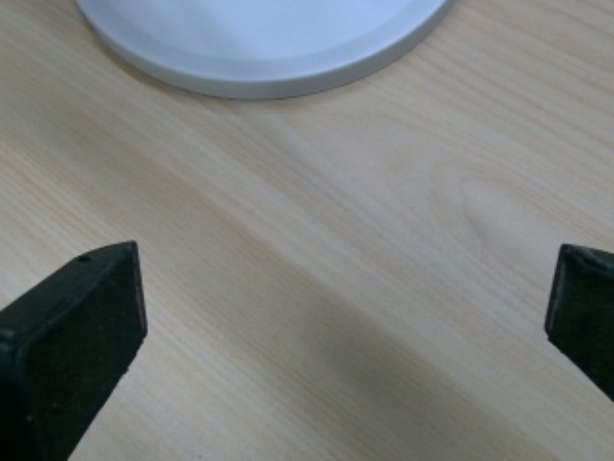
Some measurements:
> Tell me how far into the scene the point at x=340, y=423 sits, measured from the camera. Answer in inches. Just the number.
5.8
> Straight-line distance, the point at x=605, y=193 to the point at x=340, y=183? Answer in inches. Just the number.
4.2
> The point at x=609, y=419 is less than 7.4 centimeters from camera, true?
no
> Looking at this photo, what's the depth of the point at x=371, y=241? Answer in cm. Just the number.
16.6
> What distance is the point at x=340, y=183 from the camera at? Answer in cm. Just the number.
17.3
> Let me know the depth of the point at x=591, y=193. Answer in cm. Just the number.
16.8
